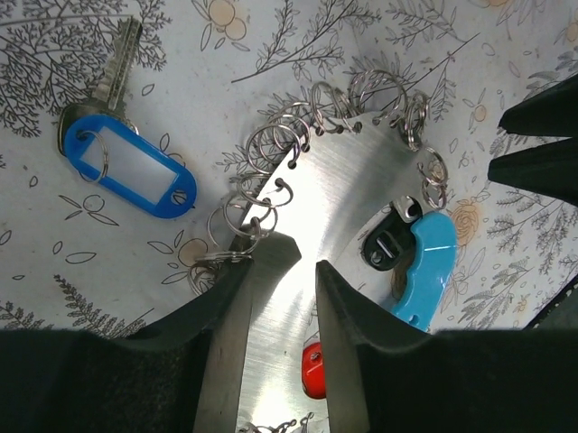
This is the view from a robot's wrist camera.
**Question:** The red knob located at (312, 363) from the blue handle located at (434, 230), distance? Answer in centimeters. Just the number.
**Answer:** 9.4

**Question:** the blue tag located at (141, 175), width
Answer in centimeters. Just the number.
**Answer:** 2.2

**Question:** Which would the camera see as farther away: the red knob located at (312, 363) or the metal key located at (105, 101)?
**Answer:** red knob

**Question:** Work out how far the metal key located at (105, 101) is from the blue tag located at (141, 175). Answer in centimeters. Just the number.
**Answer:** 2.8

